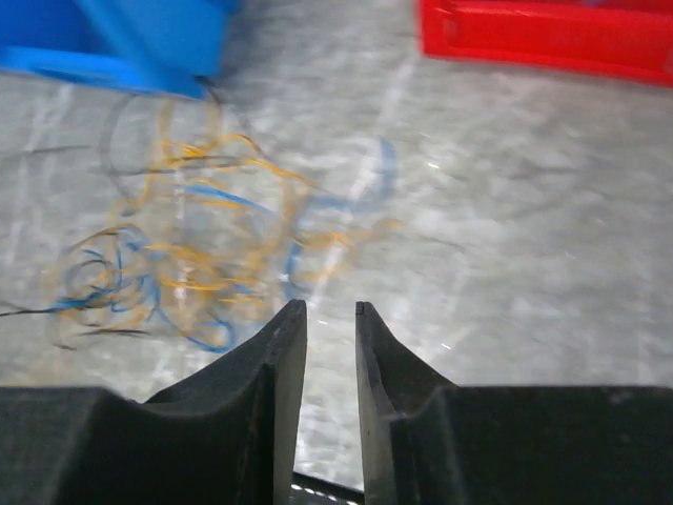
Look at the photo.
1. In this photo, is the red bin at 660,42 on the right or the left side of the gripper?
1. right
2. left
1
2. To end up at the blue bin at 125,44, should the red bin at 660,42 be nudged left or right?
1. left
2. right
1
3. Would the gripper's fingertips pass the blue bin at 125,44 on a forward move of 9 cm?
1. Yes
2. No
2
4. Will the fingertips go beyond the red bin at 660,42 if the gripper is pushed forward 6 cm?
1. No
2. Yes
1
